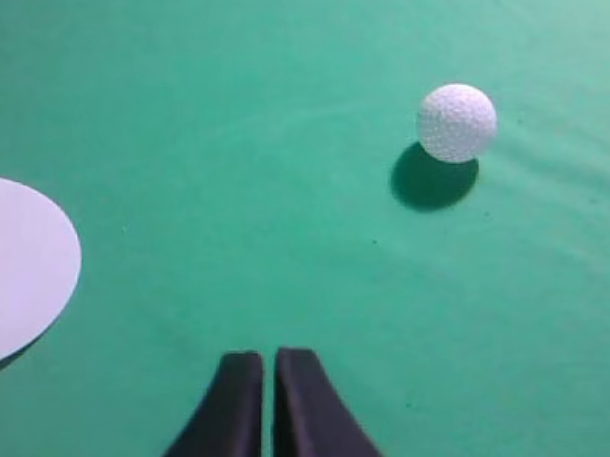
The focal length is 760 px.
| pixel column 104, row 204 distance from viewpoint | 38.6 centimetres |
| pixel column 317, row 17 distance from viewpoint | 49.7 centimetres |
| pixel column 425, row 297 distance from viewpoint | 35.0 centimetres |
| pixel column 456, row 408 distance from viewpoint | 31.4 centimetres |
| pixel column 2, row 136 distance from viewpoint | 42.1 centimetres |
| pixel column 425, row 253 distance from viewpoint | 36.6 centimetres |
